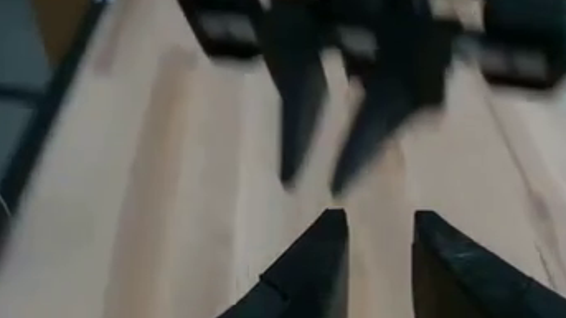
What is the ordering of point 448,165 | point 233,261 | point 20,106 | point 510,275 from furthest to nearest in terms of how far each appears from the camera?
point 20,106, point 448,165, point 233,261, point 510,275

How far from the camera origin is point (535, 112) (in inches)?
19.57

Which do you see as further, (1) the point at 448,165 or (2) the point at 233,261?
(1) the point at 448,165

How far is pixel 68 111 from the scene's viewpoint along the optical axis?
44.1 cm

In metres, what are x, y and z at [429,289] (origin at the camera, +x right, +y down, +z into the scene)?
(0.025, 0.022, 0.090)

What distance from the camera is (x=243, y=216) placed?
1.253 ft

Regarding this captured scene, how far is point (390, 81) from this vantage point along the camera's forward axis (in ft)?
0.736

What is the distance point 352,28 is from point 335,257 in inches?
7.22

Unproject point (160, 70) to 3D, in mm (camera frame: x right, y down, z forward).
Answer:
(-106, -79, 490)

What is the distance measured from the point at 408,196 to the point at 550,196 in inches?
4.83

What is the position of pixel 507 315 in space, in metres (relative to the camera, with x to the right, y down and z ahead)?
(0.028, 0.019, 0.064)

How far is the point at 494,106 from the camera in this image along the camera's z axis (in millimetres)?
499

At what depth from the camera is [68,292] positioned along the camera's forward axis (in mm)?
333

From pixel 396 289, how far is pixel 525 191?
0.154 meters

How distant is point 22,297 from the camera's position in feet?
1.076

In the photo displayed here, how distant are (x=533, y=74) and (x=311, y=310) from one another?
0.202m

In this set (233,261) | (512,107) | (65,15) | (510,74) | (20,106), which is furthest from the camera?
(20,106)

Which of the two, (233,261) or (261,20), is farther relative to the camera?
(233,261)

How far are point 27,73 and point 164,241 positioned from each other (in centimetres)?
166.8

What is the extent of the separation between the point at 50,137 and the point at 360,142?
28.5cm

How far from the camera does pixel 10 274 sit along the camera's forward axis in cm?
33.8

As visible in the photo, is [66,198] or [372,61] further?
[66,198]

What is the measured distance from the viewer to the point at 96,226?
367 mm
